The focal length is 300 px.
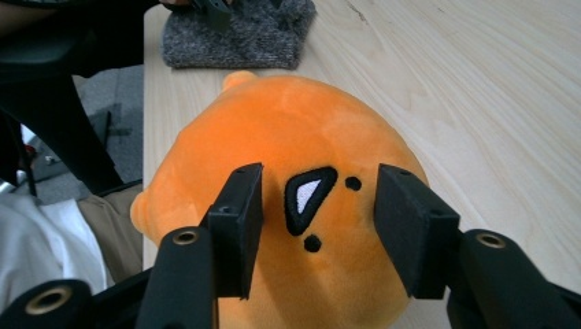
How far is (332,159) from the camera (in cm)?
9.7

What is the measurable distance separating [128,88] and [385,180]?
1666 mm

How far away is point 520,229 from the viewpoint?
0.611 ft

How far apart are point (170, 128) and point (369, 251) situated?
0.25 meters

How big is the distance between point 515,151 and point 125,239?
373mm

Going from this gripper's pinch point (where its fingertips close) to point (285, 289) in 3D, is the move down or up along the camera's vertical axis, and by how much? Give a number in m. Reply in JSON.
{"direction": "down", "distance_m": 0.031}

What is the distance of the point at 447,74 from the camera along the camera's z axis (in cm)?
27.4

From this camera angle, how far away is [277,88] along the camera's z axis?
134 millimetres

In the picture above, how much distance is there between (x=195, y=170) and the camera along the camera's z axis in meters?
0.12

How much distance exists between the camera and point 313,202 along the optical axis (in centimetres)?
9.1

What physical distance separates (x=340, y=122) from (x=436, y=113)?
0.18 m

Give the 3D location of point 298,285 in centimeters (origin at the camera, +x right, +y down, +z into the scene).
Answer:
(0.2, 3.6, 8.9)

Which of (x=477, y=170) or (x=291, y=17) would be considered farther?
(x=291, y=17)

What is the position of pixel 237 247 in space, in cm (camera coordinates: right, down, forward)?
(-1.2, 2.0, 7.0)

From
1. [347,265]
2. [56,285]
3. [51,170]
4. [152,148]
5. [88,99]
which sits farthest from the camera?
[88,99]

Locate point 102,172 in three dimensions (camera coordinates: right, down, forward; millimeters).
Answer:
(-312, 13, 491)

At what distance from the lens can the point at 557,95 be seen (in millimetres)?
242

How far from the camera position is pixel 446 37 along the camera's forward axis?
1.001 ft

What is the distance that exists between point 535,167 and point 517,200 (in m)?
0.03

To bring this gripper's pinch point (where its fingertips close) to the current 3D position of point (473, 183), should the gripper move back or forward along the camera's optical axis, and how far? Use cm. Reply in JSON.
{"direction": "forward", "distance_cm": 9.7}

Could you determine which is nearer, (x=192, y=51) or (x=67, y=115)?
(x=192, y=51)

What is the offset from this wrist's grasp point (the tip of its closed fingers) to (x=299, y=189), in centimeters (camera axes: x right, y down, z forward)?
(-0.6, 0.1, -2.0)

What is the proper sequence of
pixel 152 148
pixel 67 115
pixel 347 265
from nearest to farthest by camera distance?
pixel 347 265
pixel 152 148
pixel 67 115

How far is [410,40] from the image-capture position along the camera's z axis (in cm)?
31.1

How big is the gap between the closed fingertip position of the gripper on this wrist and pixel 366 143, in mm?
24

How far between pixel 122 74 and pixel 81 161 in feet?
4.30

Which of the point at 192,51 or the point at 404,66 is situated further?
the point at 192,51
